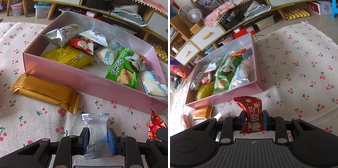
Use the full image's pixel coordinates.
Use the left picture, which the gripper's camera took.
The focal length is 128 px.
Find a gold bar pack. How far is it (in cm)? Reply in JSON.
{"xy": [46, 92], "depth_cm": 16.0}
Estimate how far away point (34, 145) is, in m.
0.081
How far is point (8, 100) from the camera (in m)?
0.147
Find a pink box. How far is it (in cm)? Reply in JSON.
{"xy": [92, 86], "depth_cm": 18.1}
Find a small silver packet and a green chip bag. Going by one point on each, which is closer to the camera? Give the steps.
Small silver packet: at (97, 132), depth ≈ 14.1 cm
Green chip bag: at (124, 70), depth ≈ 19.8 cm
Compare the depths: 14.1 < 19.8
Closer to the camera: small silver packet
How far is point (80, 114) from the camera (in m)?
0.178
